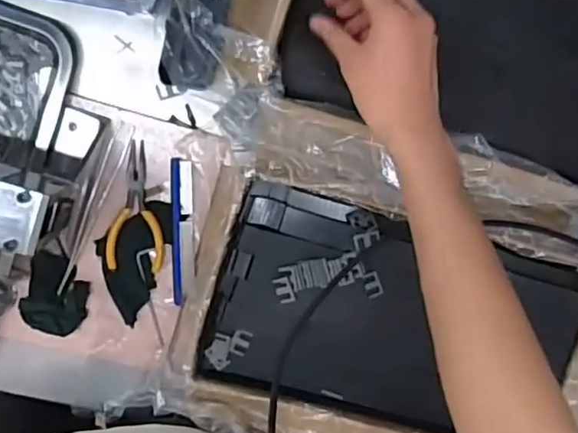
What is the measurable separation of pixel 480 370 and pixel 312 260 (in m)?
0.194

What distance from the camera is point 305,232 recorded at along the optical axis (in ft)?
1.810

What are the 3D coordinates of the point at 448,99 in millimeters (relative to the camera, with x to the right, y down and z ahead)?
(166, -122, 612)

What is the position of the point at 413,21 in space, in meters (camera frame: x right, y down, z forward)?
(0.093, -0.147, 0.438)

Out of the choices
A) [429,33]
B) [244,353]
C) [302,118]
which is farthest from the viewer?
[244,353]

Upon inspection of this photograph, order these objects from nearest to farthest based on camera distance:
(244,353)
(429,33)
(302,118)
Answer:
(429,33), (302,118), (244,353)

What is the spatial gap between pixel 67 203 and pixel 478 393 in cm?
32.9

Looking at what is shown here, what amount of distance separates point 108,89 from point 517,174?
0.402 m

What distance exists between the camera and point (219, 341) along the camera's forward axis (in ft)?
1.881

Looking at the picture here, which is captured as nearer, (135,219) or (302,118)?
(302,118)

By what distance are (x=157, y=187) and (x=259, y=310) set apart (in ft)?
0.514

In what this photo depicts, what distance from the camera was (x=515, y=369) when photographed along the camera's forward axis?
15.18 inches

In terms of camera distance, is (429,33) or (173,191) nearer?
(429,33)

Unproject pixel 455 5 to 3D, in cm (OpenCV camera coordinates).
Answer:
(16.6, -21.1, 58.1)

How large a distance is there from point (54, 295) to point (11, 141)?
15.3cm

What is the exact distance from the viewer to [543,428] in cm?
36.4

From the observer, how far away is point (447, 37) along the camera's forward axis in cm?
59.5

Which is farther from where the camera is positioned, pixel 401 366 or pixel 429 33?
pixel 401 366

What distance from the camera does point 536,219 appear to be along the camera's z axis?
1.960 ft

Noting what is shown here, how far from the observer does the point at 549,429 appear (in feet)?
1.189

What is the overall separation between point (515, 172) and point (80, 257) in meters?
0.424

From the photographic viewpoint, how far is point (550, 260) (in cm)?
57.4

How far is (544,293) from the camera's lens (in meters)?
0.613
